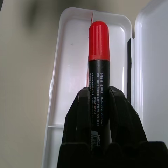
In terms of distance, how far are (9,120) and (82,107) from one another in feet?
0.31

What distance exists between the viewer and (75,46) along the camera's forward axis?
16.4 centimetres

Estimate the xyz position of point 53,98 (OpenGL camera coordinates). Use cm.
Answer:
(-3.3, -1.5, -14.8)

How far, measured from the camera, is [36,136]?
143mm

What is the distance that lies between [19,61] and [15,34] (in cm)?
3.4

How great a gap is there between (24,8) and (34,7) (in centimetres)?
1.2

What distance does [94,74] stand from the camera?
0.358 ft

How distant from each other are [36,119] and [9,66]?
66 mm

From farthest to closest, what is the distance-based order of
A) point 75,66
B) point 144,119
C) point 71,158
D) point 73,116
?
1. point 75,66
2. point 144,119
3. point 73,116
4. point 71,158

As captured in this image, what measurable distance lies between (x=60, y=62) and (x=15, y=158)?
109 mm

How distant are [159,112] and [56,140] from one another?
10.3 centimetres

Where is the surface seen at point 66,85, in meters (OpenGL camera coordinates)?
(-0.019, -0.002, -0.154)

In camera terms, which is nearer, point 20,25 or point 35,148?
point 35,148

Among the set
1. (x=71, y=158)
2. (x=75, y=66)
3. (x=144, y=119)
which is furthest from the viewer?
(x=75, y=66)

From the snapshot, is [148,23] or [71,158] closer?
[71,158]

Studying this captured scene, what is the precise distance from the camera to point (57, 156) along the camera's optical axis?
0.454 ft

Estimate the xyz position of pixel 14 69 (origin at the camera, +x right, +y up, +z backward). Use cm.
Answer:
(-7.7, 1.6, -15.4)

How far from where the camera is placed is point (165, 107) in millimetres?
116

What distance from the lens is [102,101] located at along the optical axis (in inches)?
4.14

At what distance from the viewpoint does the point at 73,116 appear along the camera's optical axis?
88mm

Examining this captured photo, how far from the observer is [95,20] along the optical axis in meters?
0.17

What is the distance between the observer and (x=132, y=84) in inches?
5.96

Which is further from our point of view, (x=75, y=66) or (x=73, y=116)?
(x=75, y=66)
